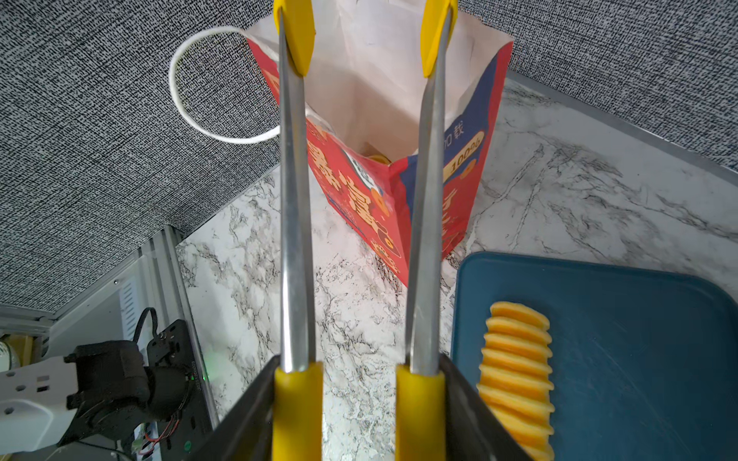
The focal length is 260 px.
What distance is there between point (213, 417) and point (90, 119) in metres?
0.45

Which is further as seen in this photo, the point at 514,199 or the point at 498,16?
the point at 498,16

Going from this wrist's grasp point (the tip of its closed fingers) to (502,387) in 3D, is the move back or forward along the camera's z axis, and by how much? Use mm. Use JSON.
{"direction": "forward", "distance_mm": 168}

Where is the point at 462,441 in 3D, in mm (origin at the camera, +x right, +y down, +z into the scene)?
(27, 54, 68)

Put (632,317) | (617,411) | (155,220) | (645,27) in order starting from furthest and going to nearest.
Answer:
(155,220) → (645,27) → (632,317) → (617,411)

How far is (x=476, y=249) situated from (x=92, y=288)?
75.4 centimetres

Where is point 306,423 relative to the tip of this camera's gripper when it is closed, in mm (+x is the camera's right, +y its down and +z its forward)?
(-16, 2, -22)

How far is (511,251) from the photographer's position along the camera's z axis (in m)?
0.35

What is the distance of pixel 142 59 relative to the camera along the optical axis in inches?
15.28

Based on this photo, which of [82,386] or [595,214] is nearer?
[82,386]

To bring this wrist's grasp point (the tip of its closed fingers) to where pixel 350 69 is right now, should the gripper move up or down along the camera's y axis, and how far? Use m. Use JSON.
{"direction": "up", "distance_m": 0.216}

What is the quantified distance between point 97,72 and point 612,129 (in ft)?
2.50

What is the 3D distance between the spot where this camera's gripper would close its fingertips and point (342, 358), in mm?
287

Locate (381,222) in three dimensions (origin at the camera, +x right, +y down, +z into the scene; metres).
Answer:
(0.019, -0.002, 0.233)

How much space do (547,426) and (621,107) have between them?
417 mm

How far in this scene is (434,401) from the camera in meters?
0.07

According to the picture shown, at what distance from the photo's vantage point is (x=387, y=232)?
0.24 meters

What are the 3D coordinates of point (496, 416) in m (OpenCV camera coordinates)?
(0.034, 0.045, 0.065)

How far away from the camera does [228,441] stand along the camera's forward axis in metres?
0.06

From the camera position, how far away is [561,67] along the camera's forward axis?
423 mm

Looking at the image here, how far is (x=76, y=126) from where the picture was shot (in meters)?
0.39

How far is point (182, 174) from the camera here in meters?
0.52

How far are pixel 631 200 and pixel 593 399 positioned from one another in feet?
0.79

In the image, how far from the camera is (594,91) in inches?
15.67

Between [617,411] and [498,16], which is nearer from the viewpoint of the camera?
[617,411]

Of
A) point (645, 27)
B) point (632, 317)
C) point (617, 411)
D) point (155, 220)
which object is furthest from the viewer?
point (155, 220)

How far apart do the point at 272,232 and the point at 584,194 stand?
19.43 inches
